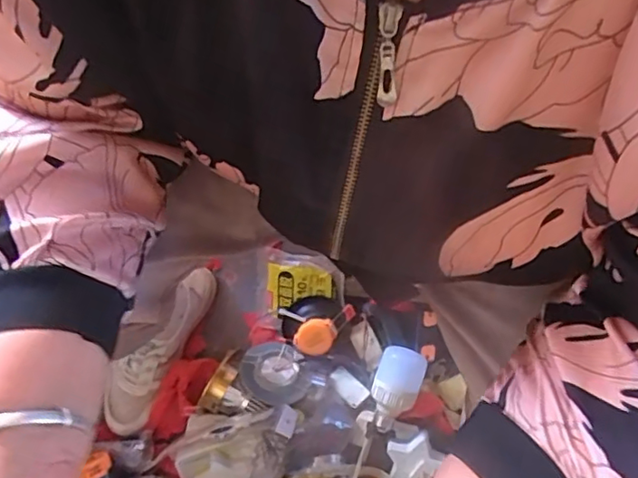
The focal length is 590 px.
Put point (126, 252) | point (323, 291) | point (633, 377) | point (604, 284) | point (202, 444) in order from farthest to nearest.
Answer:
point (323, 291), point (202, 444), point (126, 252), point (604, 284), point (633, 377)

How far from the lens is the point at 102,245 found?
327 mm

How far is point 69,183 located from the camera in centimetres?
33.1

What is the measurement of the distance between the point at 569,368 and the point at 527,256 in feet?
0.20

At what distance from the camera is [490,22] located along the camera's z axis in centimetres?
20.7

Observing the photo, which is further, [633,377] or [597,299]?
[597,299]

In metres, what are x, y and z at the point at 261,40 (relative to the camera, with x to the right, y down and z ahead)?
(-0.022, -0.077, 0.232)

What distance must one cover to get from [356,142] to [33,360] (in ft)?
0.59

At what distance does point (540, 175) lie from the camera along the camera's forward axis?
0.841 ft

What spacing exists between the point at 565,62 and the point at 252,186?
7.60 inches

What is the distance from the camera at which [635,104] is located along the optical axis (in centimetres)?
19.2

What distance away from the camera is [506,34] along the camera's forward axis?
208mm

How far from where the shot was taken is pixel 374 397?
2.447ft

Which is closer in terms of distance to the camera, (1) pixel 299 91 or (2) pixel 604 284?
(1) pixel 299 91

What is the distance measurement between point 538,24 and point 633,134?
50 mm

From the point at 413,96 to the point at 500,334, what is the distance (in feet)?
0.82

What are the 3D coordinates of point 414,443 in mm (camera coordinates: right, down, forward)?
(121, 259, 734)

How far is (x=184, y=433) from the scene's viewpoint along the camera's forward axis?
0.79 metres

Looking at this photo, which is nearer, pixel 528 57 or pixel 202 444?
pixel 528 57

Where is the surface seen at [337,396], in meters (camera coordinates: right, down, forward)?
(0.024, 0.204, 0.760)

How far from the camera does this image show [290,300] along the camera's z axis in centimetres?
81.1

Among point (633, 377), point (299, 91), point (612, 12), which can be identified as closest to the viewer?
point (612, 12)

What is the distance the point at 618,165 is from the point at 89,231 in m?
0.26
